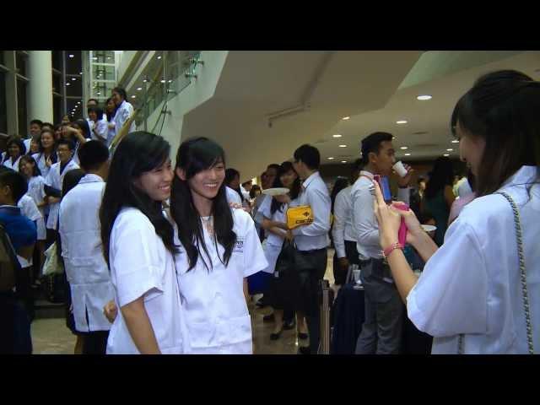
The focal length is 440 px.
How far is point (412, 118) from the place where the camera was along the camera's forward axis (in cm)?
916

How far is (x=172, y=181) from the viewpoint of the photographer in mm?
1799

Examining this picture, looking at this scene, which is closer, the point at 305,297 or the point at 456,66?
the point at 305,297

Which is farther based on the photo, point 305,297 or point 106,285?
point 305,297

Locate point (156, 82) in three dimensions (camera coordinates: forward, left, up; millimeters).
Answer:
(8039, 2057, 2179)

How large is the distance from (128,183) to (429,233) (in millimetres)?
1984

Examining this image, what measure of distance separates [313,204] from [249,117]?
10.2 ft

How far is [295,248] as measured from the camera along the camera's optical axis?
159 inches

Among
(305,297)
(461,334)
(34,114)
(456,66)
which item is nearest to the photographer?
(461,334)

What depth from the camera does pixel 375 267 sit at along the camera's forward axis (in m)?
2.82

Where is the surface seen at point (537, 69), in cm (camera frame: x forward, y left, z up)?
(550, -332, 165)

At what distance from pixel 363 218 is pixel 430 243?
140 cm

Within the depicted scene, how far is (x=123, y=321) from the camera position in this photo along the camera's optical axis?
154 cm

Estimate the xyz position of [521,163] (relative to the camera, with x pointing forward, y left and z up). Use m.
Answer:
(1.03, -0.58, 0.09)

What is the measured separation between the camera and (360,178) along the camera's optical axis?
9.94ft

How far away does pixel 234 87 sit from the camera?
18.8 feet

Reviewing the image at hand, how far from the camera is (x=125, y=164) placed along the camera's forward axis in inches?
62.7

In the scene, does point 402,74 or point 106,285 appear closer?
point 106,285

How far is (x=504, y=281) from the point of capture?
3.24 feet

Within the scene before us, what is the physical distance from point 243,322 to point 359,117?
783 centimetres

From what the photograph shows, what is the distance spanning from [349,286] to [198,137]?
180 cm

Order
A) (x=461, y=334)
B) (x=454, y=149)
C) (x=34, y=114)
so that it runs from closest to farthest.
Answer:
(x=461, y=334), (x=34, y=114), (x=454, y=149)

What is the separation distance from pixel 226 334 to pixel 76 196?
5.57 feet
